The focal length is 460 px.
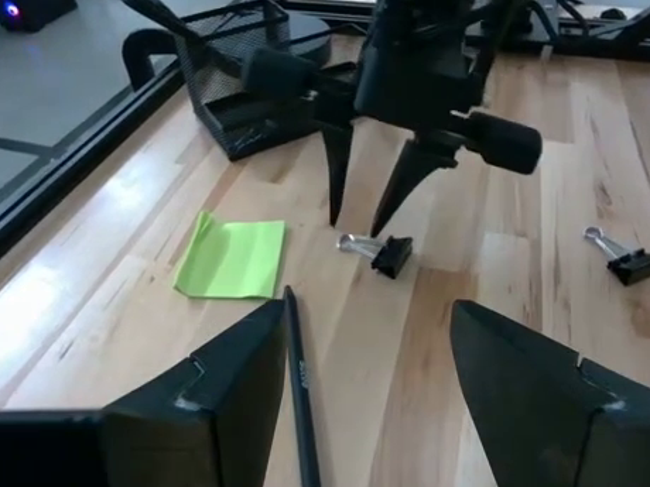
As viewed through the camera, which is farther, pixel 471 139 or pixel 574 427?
pixel 471 139

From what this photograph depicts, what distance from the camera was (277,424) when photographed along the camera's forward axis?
10.51 inches

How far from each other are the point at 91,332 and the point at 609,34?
2.124 ft

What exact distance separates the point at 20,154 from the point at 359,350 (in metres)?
2.325

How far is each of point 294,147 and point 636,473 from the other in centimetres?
43.2

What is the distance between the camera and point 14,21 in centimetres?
301.8

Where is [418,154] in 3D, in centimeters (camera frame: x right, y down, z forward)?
(6.0, -5.7, 29.1)

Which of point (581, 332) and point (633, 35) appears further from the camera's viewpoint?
point (633, 35)

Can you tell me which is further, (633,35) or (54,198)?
(633,35)

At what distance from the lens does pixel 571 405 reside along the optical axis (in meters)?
0.061

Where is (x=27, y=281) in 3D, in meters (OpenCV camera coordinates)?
(-0.227, 0.029, 0.353)

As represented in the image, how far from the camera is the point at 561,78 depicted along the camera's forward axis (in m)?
0.533

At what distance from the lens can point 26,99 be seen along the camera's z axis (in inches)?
95.68

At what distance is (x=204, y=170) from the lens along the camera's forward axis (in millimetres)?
440

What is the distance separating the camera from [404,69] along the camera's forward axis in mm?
259

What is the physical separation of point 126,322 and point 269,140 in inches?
8.76

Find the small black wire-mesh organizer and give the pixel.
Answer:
(252,107)

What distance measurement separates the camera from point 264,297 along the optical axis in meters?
0.331
